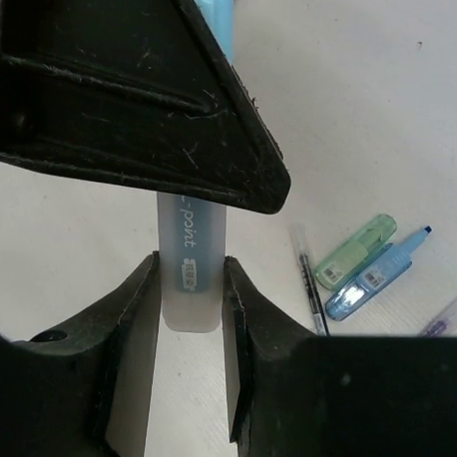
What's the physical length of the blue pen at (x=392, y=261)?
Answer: 11.6 centimeters
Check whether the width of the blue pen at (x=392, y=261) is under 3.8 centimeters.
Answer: Yes
